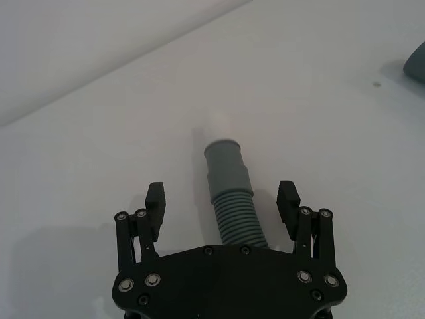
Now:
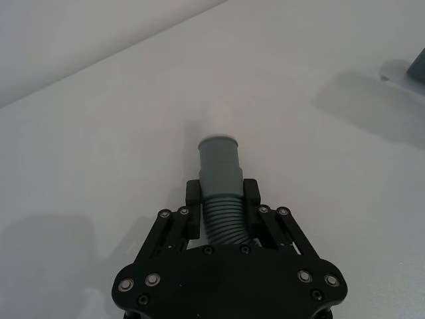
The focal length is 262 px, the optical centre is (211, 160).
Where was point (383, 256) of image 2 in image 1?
[366, 263]
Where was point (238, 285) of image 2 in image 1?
on the gripper
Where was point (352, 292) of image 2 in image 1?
hidden
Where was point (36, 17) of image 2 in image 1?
[50, 54]
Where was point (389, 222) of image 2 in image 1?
[372, 232]
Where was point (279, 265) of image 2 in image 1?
on the gripper
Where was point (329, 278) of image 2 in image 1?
on the gripper
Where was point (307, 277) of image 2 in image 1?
on the gripper
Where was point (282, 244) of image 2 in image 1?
on the gripper
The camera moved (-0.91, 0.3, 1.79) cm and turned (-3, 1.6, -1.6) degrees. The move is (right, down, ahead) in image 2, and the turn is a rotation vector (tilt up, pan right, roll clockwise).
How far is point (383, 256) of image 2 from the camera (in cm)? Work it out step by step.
Same point in image 1: (366, 263)
Lens distortion: small
Without the rotation = (366, 263) rotated by (3, -1.6, 1.6) degrees = (351, 250)
Shift in x = 351 - 383 = -32 px
Pixels from centre = 351 - 211 = 140 px
Depth = (focal length × move right - pixels from centre × move ahead) / shift = (262 × (-0.91) - 140 × 1.79) / (-32) = (-238.42 - 250.6) / (-32) = -489.02 / (-32) = 15.3 cm
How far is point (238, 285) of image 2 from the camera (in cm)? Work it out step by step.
Same point in image 1: it moves with the camera, so can't triangulate
Depth ≈ 9.4 cm
